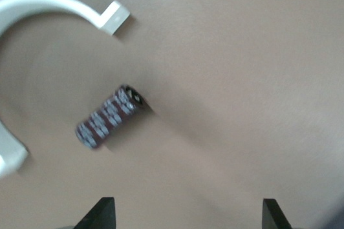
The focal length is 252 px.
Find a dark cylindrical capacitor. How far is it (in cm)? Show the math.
Pixel: (111, 117)
Edges: (79, 141), (138, 93)
Apparent size = sqrt((138 - 79)^2 + (141 - 93)^2) = 76 px
Physical size ≈ 6.6 cm
Distance = focal length * physical size / apparent size = 252 * 6.6 / 76 = 21.9 cm
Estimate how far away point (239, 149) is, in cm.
24.6
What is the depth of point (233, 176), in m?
0.25
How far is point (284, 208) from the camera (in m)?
0.26
